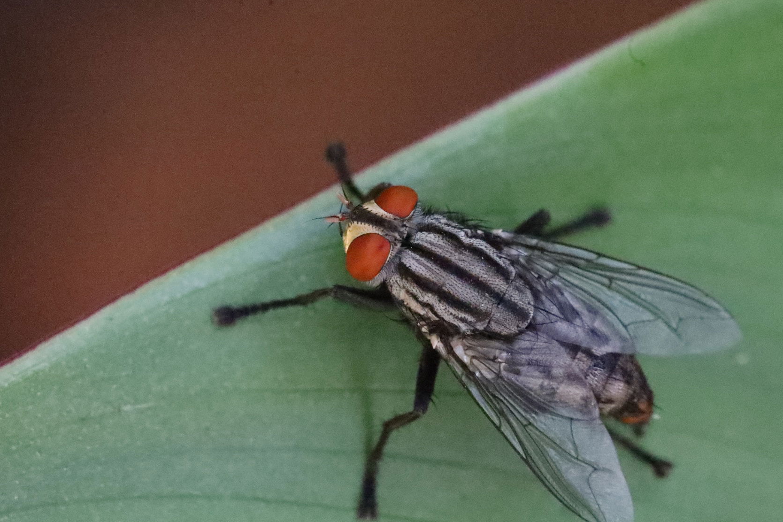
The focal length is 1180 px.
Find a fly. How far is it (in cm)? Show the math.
Location: (518, 335)
Edge pixels: (326, 218), (668, 462)
Span in the image = sqrt((668 - 326)^2 + (462 - 218)^2) = 420 px
Physical span: about 1.3 cm
Distance = focal length * physical span / span in the image = 1180 * 1.3 / 420 = 3.7 cm
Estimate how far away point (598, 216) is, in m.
0.036
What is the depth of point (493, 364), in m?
0.037
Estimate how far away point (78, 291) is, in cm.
4.2
